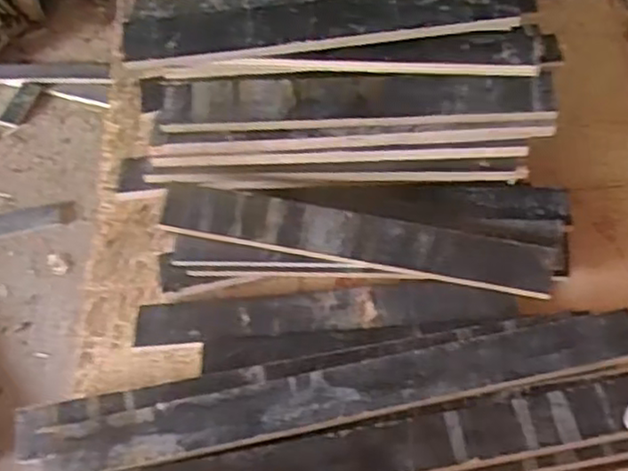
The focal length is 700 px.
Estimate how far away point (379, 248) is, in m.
0.655
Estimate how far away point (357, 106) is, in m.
0.666
